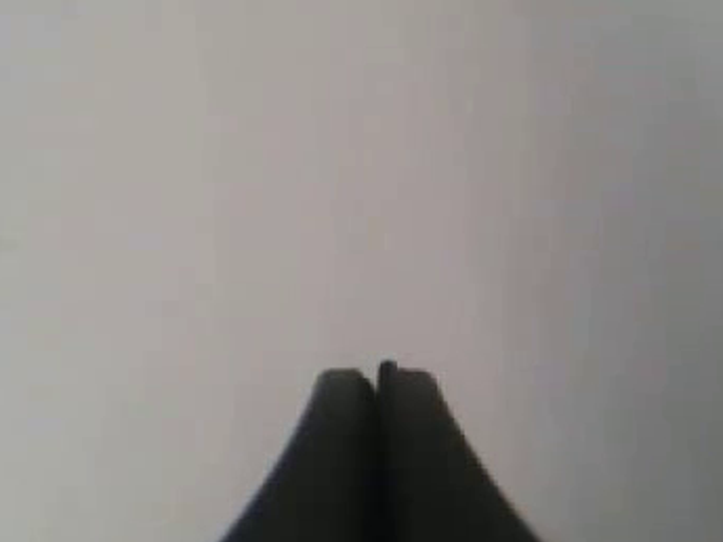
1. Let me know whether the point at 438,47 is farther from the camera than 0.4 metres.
No.
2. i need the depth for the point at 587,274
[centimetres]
~29.4 centimetres.
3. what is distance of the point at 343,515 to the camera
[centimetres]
~8.8 centimetres.
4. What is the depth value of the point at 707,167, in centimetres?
~30.7 centimetres.
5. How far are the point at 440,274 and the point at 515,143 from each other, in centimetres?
~4.7 centimetres.
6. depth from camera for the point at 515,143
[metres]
~0.302 metres.
